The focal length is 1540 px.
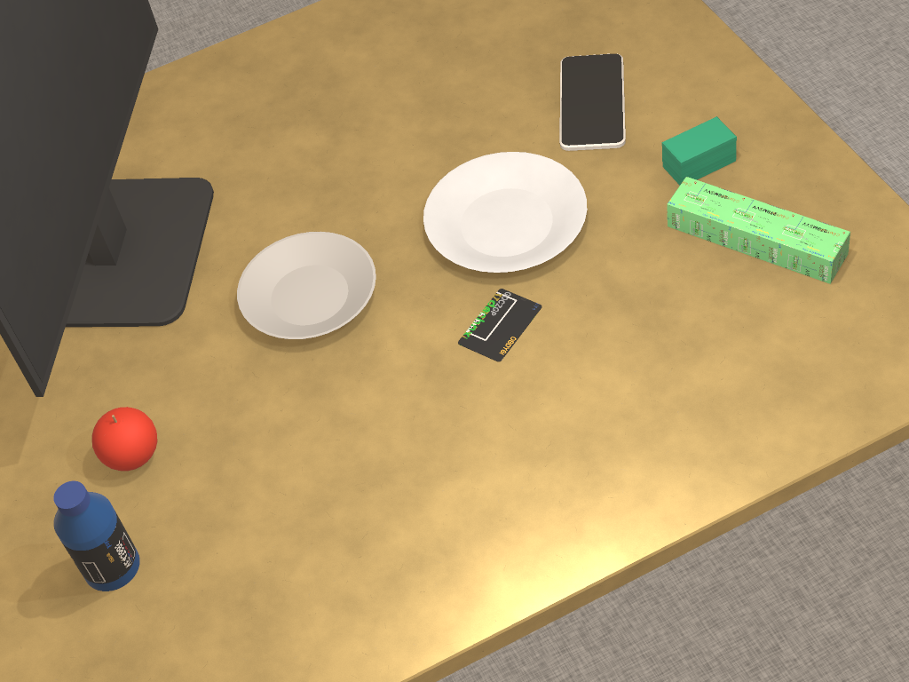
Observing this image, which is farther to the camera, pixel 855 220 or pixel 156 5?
pixel 156 5

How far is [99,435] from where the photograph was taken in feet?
5.013

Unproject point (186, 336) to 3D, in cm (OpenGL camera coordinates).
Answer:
(-29.0, 0.5, -166.7)

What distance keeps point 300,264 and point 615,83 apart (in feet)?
1.435

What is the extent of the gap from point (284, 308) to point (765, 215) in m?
0.524

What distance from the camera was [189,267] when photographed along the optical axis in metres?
1.717

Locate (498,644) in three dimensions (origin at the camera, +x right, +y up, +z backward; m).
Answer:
(0.040, -0.278, -1.411)

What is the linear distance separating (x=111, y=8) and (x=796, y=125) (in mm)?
780

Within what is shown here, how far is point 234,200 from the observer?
5.867 feet

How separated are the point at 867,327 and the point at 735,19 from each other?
1528 millimetres

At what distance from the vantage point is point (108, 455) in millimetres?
1526

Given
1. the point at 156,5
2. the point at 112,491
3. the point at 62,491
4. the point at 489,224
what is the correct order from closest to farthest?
the point at 62,491
the point at 112,491
the point at 489,224
the point at 156,5

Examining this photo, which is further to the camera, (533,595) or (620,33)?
(620,33)

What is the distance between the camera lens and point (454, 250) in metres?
1.675

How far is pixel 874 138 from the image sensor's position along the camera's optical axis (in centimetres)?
271.5

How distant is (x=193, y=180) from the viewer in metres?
1.803

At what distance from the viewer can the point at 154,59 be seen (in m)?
3.102
